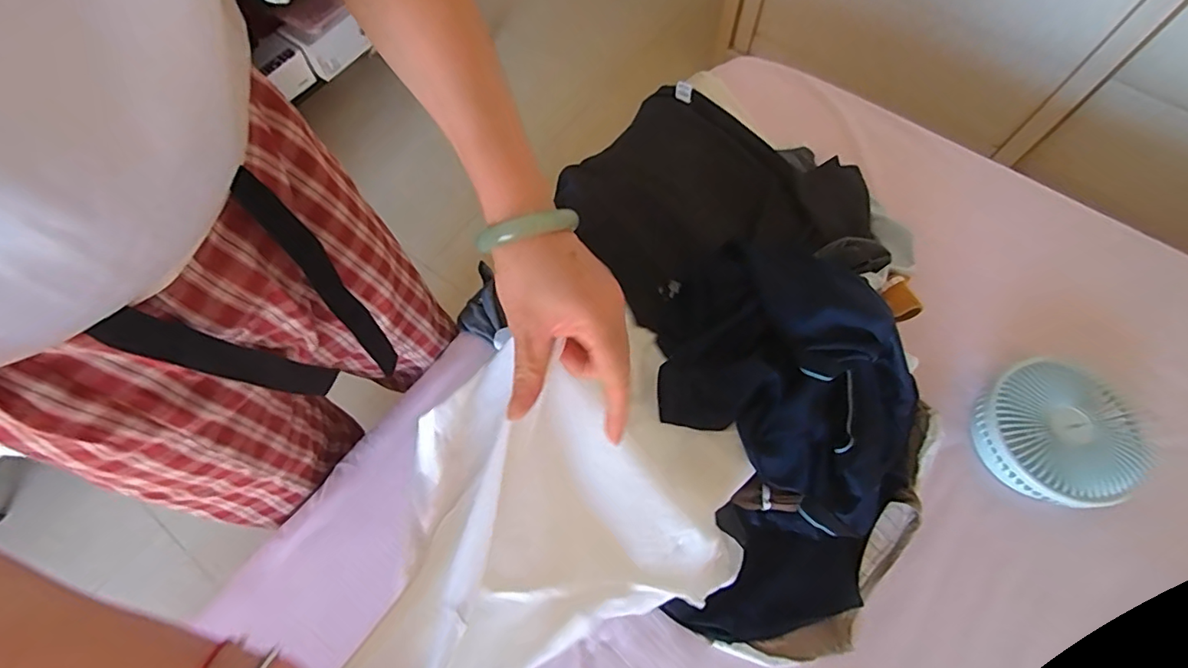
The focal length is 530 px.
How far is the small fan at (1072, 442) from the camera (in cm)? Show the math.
Endpoints: (970, 434), (1145, 434)
Physical size ~ 22.5 cm
Apparent size = 1145 - 970 = 175 px
Depth = focal length * physical size / apparent size = 530 * 22.5 / 175 = 68.1 cm
